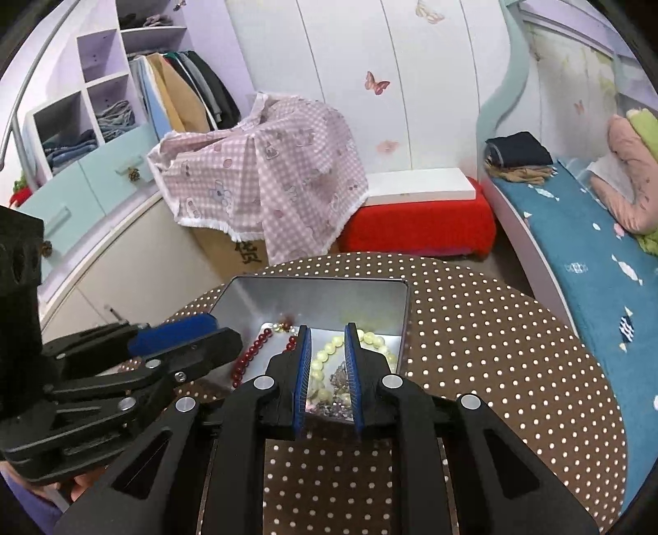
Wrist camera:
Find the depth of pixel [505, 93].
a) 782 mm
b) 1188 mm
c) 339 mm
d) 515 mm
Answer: a) 782 mm
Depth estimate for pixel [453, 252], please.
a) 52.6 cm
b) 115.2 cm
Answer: b) 115.2 cm
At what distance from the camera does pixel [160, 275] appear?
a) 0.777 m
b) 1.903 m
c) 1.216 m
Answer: a) 0.777 m
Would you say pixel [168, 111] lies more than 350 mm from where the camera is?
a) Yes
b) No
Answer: a) Yes
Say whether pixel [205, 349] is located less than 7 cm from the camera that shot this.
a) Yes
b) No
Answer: b) No
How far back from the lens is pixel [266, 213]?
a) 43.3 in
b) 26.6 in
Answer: b) 26.6 in
